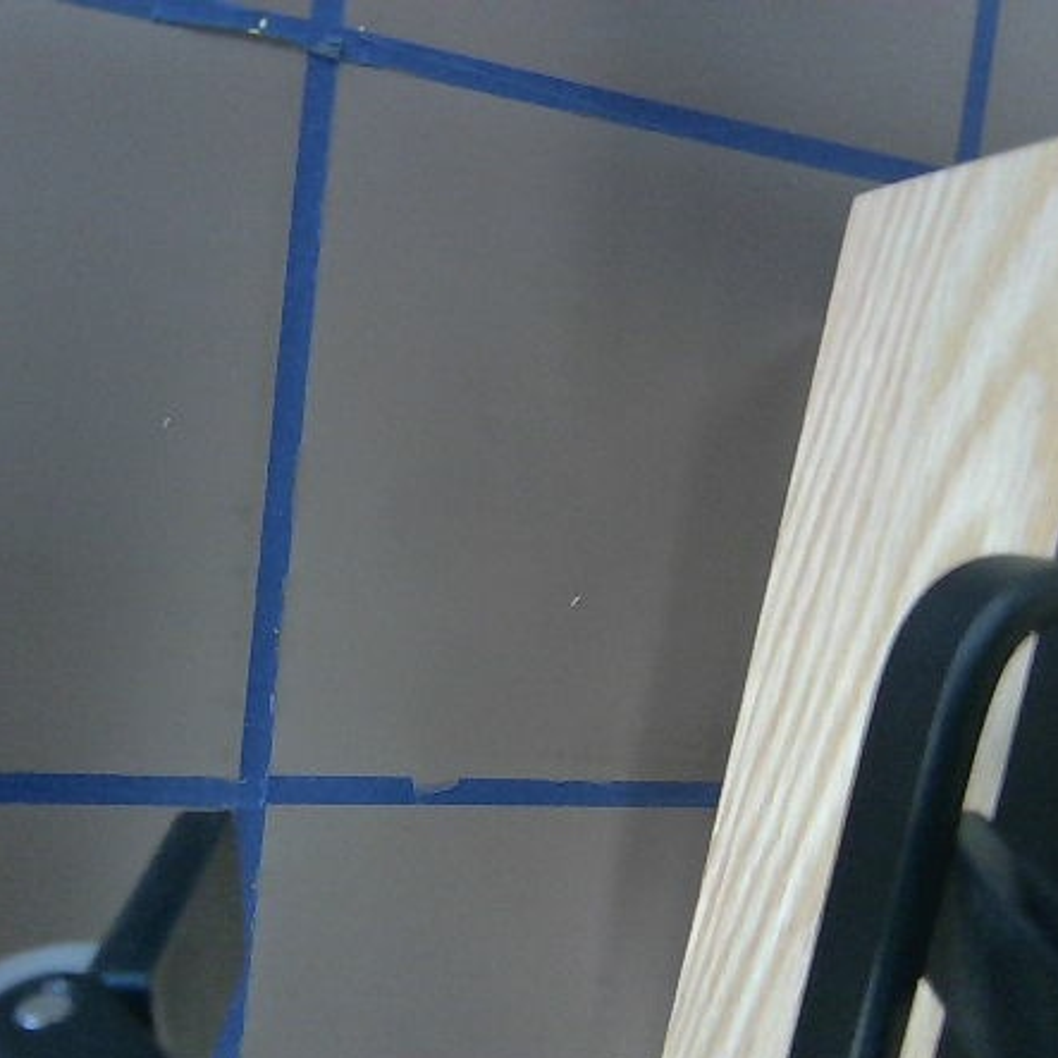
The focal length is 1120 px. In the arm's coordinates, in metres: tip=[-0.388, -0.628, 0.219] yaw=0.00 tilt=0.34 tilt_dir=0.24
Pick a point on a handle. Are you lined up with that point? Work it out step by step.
Handle: pixel (903, 789)
Where the gripper would land: (328, 610)
Error right in the picture ≈ 0.030 m
Error up in the picture ≈ 0.015 m (measured parallel to the ground, though from here the point appears below the landing spot)
Picture right, in the arm's axes = (cos(yaw), sin(yaw)) = (cos(0.00), sin(0.00)) = (1.000, 0.000)
Picture up, in the arm's axes = (-sin(yaw), cos(yaw)) = (0.000, 1.000)
Move = error right × picture right + error up × picture up = 0.030 × (1.000, 0.000) + 0.015 × (0.000, 1.000) = (0.030, 0.015) m
Goal = tip + move = (-0.388, -0.628) + (0.030, 0.015) = (-0.358, -0.613) m
Length of the move = √(0.030² + 0.015²) = 0.034 m
Lined up (within 0.02 m)? 0.034 ≥ 0.02, so no
